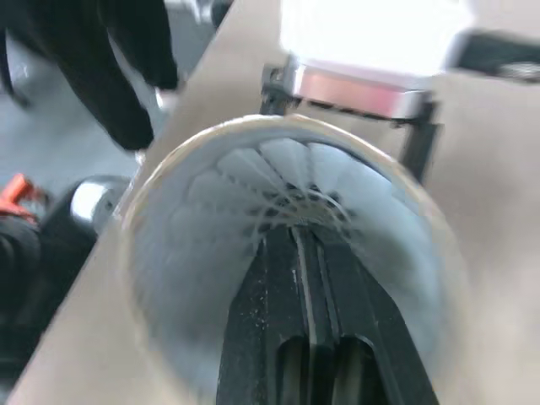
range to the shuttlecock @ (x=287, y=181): 98 millimetres
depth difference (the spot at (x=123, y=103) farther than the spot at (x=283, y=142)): 832 millimetres
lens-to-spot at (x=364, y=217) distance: 94 millimetres
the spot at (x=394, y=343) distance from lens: 57 millimetres
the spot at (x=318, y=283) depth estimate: 67 millimetres
